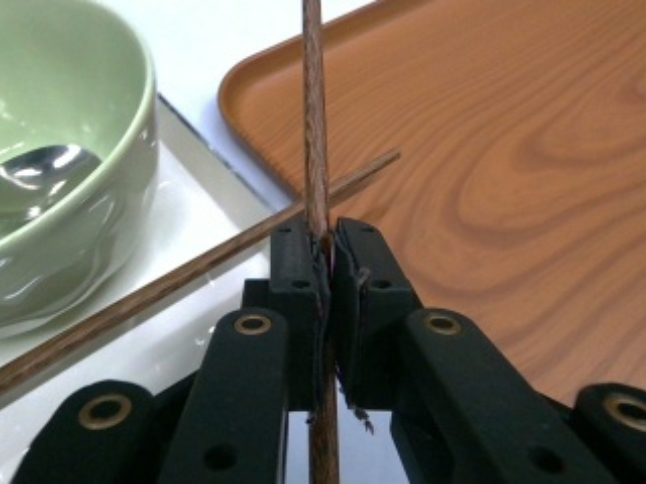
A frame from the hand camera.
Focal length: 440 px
need distance point 572,95 to point 499,323
(in mm) Roughly is fine. about 133 mm
Which of point 386,251 and point 439,259 is the camera farther from? point 439,259
Need depth of point 245,327 from the camera. (in mm) Roughly is fine. about 72 mm
What's the distance from my viewpoint to point 283,412 in mm? Roughly is fine. about 54 mm
What depth does the camera see point 572,95 at in mm? Roughly is fine. about 221 mm
Guess how far point 499,323 is from the lens. (in mm) Roughly is fine. about 153 mm
